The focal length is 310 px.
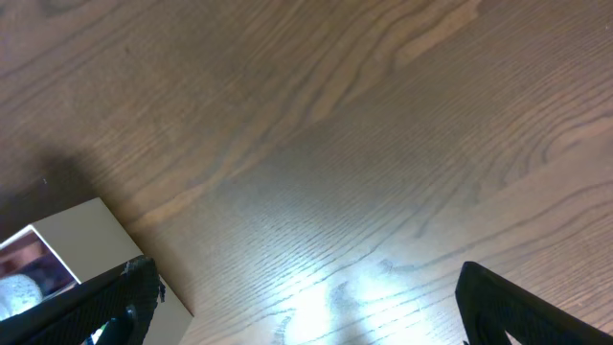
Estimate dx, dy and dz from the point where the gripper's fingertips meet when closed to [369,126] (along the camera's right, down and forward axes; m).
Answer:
(0.073, -0.084, 0.249)

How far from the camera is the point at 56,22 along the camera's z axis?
331 millimetres

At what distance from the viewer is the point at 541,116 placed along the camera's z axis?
338 mm

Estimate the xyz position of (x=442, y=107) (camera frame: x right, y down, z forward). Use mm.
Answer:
(151, -69, 339)

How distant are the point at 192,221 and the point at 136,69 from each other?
182 mm

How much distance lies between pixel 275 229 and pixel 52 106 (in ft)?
0.94

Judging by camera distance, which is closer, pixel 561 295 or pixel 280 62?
pixel 280 62

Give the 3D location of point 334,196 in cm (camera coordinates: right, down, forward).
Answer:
(3.6, 3.0, 35.9)

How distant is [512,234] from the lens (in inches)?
14.31

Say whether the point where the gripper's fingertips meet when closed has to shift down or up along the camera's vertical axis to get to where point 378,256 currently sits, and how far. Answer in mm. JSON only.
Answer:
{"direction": "down", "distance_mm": 67}

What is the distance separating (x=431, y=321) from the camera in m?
0.39

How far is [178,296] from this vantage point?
1.269 ft

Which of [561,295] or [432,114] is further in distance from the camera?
[561,295]

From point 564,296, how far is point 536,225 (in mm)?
102

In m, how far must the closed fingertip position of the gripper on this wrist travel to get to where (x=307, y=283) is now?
0.30

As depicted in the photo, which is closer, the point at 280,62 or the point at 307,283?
the point at 280,62

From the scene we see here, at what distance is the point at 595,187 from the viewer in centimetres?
35.1

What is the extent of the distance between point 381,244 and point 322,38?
24.2cm

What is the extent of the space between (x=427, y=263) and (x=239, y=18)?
350 millimetres

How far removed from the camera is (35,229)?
27.3 cm

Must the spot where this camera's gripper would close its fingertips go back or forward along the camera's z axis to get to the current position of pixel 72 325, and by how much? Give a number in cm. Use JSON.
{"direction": "back", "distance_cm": 3.2}

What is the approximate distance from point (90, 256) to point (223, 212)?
5.42 inches

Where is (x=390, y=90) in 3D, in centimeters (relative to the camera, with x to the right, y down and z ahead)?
(9.4, -8.7, 33.7)

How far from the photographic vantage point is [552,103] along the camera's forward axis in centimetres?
33.6

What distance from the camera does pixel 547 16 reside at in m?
0.32
